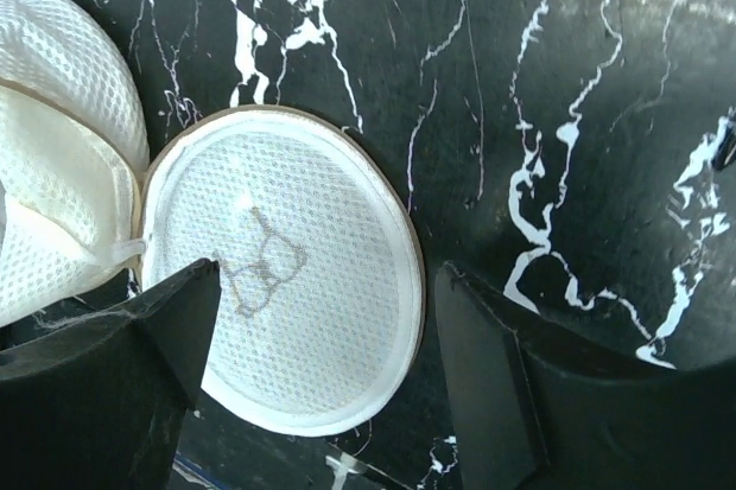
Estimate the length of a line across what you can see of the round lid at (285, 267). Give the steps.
Real size: about 15.6 cm
Edge pixels: (198, 123), (373, 414)
Size in the image = sqrt((373 - 198)^2 + (414 - 123)^2) = 340 px
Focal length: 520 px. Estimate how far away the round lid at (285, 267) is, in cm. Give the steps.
Depth = focal length * real size / size in the image = 520 * 15.6 / 340 = 23.9 cm
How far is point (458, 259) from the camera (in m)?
0.205
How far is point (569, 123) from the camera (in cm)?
17.6
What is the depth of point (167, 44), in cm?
25.3
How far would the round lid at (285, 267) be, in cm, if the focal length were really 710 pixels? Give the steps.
Depth = focal length * real size / size in the image = 710 * 15.6 / 340 = 32.6 cm
